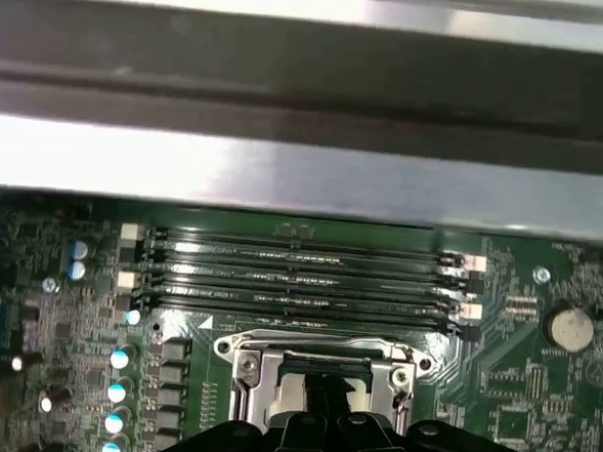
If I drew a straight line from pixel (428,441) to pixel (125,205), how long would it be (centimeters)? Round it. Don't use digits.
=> sixteen centimetres
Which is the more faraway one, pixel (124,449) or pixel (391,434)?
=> pixel (124,449)
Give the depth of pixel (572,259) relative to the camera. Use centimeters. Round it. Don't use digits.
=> nineteen centimetres
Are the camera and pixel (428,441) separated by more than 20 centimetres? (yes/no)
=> no
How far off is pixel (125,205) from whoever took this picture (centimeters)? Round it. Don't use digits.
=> nineteen centimetres
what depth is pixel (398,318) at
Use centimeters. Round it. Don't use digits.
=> nineteen centimetres
